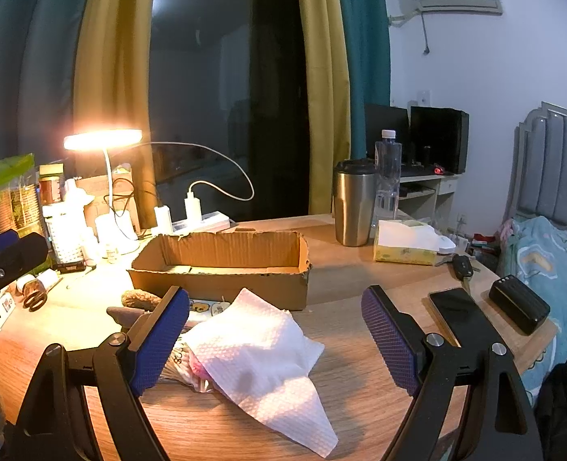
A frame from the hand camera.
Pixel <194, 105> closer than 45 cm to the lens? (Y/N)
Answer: N
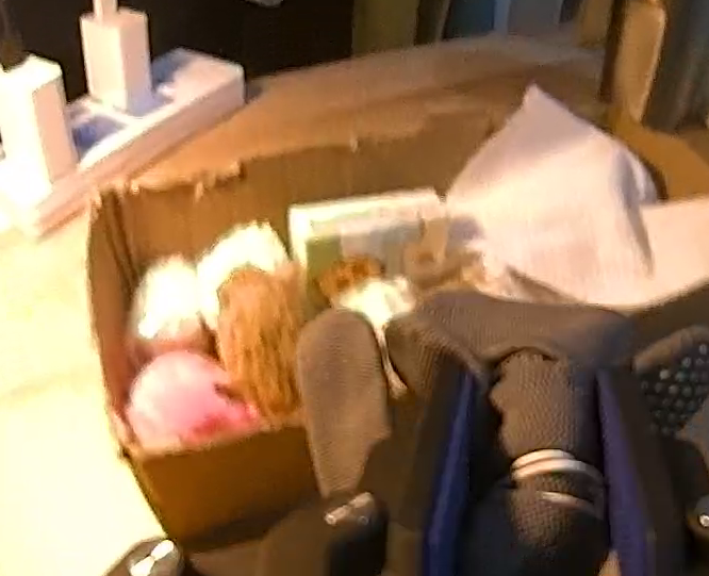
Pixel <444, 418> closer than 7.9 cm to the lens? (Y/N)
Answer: N
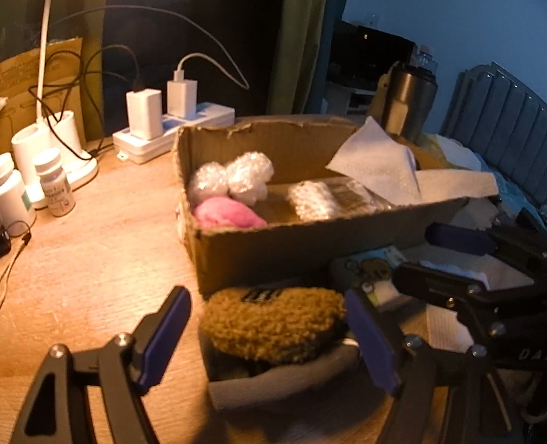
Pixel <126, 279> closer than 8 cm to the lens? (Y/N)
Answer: N
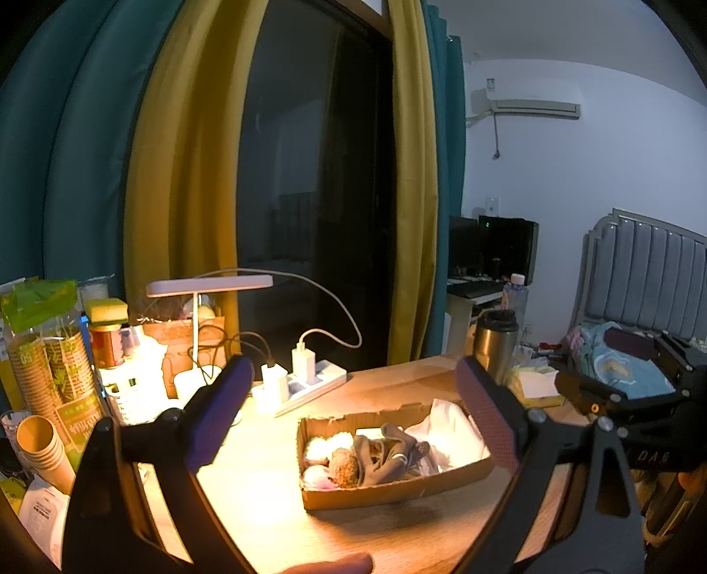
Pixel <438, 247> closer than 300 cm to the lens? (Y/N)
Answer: Y
